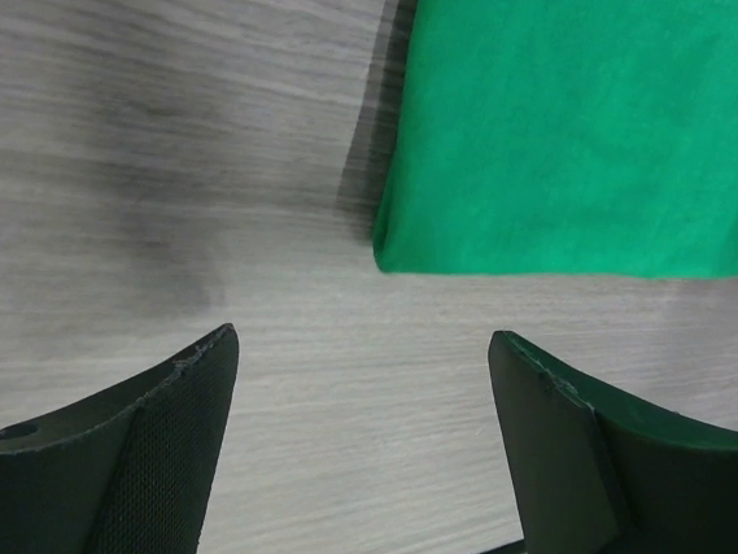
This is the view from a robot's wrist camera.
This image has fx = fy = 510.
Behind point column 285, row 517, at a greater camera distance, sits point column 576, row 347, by 1.5 in.
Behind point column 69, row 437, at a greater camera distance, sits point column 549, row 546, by 1.2 in.
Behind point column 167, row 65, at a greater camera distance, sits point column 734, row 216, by 4.3 in.
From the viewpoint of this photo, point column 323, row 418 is 8.1 in away.
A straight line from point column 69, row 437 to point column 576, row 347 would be 9.7 in long.
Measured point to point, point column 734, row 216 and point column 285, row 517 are 9.8 in apart.
